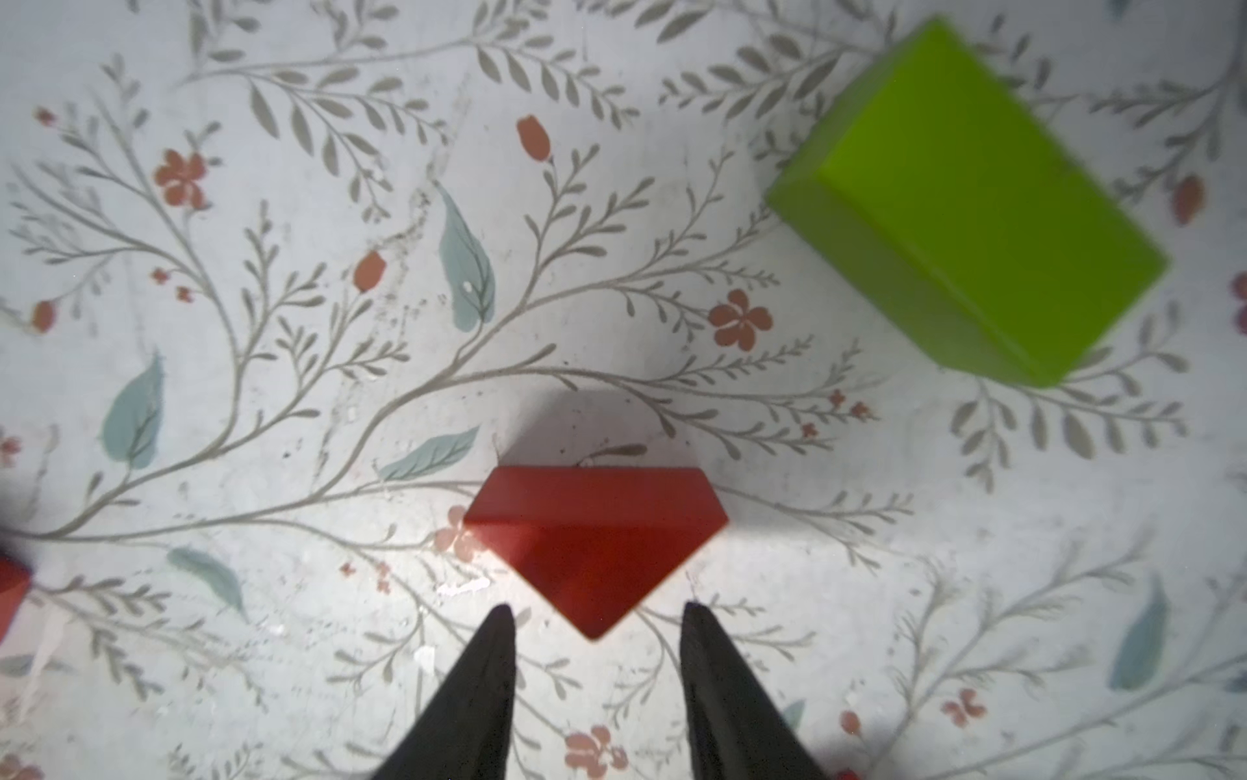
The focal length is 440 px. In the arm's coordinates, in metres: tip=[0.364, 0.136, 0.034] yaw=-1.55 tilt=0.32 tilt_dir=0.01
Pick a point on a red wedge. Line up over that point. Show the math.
Red wedge: at (594, 548)
Spot straight below the gripper: (606, 631)
Gap right in the image ≈ -0.003 m
Gap up in the image ≈ 0.020 m
Image right, in the arm's axes = (cos(yaw), sin(yaw)) = (cos(-1.55), sin(-1.55)) = (0.021, -1.000)
Image up, in the arm's axes = (-sin(yaw), cos(yaw)) = (1.000, 0.021)
Move = gap right × image right + gap up × image up = -0.003 × (0.021, -1.000) + 0.020 × (1.000, 0.021) = (0.020, 0.003) m
Goal = tip + move = (0.364, 0.136) + (0.020, 0.003) = (0.384, 0.139) m
Distance to move = √(0.020² + 0.003²) = 0.02022 m
Lined up to begin with (within 0.02 m)? 0.02022 ≥ 0.02, so no
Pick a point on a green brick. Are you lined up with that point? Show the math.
Green brick: at (966, 201)
Spot straight below the gripper: (606, 631)
Gap right in the image ≈ 0.066 m
Gap up in the image ≈ 0.084 m
Image right, in the arm's axes = (cos(yaw), sin(yaw)) = (cos(-1.55), sin(-1.55)) = (0.021, -1.000)
Image up, in the arm's axes = (-sin(yaw), cos(yaw)) = (1.000, 0.021)
Move = gap right × image right + gap up × image up = 0.066 × (0.021, -1.000) + 0.084 × (1.000, 0.021) = (0.085, -0.064) m
Goal = tip + move = (0.364, 0.136) + (0.085, -0.064) = (0.449, 0.072) m
Distance to move = √(0.085² + (-0.064)²) = 0.106 m
Lined up (within 0.02 m)? 0.106 ≥ 0.02, so no
